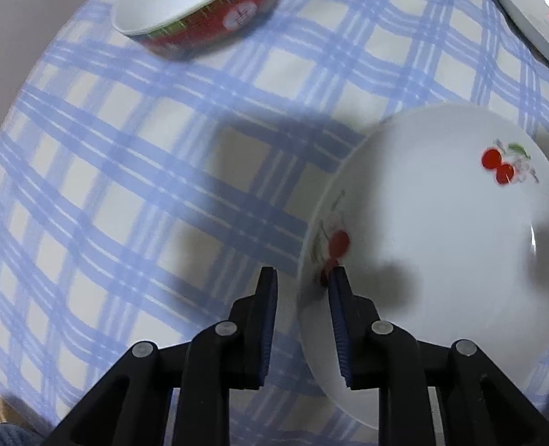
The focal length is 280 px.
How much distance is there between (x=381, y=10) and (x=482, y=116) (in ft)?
0.354

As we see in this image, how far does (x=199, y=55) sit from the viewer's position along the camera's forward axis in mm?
150

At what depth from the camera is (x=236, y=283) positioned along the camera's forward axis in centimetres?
14.2

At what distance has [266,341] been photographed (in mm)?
83

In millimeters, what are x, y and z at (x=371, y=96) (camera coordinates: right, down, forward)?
(55, -73, 141)

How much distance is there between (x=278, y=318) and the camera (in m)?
0.136

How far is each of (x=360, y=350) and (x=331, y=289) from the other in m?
0.039

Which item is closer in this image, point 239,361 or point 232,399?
point 239,361

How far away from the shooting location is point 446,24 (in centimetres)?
13.5

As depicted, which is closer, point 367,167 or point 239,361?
point 239,361

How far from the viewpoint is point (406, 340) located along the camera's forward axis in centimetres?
6.8

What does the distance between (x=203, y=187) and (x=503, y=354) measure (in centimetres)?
20.8

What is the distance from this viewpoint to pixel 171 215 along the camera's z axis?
0.145 m

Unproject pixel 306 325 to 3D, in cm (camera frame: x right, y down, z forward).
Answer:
(1.3, 4.4, 11.4)

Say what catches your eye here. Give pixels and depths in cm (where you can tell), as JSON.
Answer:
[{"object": "blue-checked tablecloth", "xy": [126, 181], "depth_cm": 14.6}, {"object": "red patterned bowl", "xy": [199, 2]}]

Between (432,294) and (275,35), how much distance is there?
0.180 m

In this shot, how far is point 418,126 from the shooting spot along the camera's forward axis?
0.377ft

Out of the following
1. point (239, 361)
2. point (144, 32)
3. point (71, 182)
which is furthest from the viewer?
point (71, 182)
